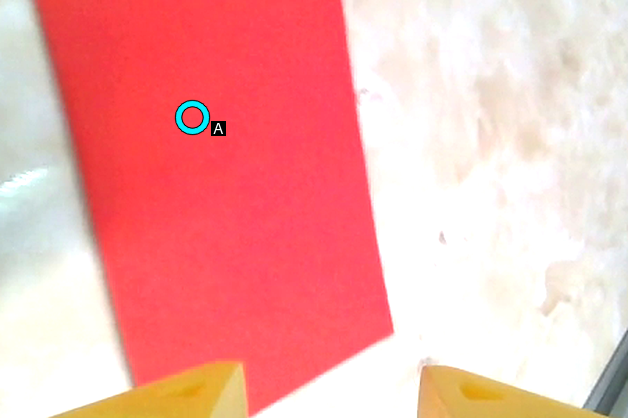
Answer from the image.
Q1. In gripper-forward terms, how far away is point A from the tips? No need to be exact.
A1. Roughly 3 inches

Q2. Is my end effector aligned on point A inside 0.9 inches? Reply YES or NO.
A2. NO

